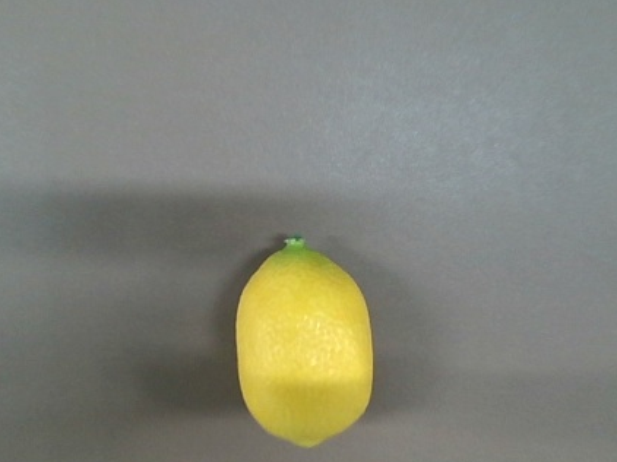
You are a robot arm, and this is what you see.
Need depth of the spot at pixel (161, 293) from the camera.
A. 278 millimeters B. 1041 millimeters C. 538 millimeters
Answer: A
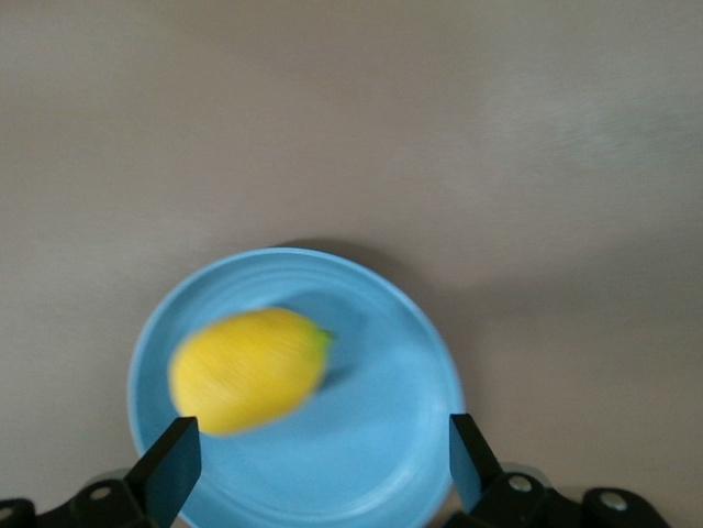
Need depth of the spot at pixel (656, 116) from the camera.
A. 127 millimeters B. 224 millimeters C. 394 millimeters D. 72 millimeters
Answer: B
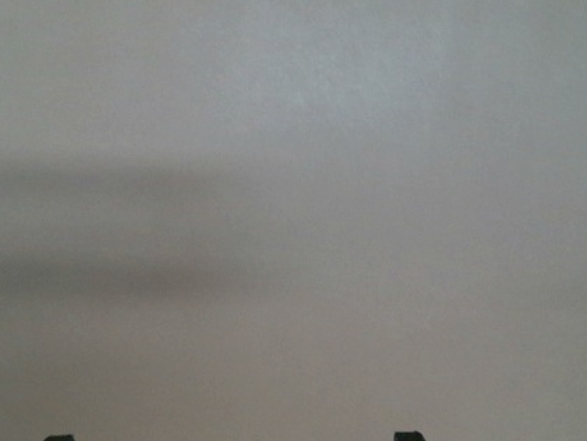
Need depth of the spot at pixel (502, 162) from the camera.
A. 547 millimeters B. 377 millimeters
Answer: A
